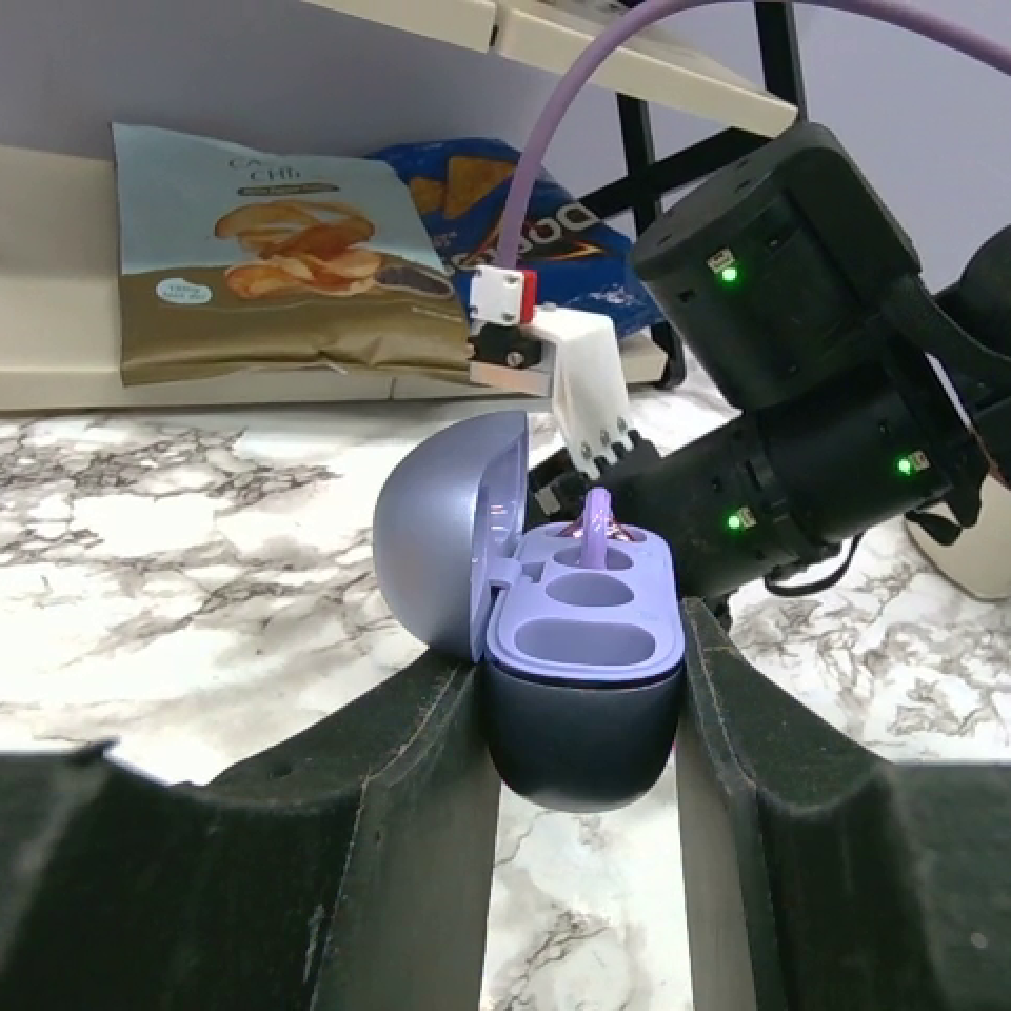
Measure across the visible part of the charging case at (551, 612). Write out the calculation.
Actual size ≈ 5.5 cm
Opposite edges: (434, 436), (660, 775)
Size in pixels = √((660 − 434)² + (775 − 436)²) = 407 px
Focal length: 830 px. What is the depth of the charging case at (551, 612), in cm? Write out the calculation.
Depth = focal length × actual size ÷ size in pixels = 830 × 5.5 ÷ 407 = 11.2 cm
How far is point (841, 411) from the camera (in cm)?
25.9
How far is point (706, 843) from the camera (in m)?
0.09
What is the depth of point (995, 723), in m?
0.52
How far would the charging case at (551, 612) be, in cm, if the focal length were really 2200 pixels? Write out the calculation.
Depth = focal length × actual size ÷ size in pixels = 2200 × 5.5 ÷ 407 = 29.7 cm
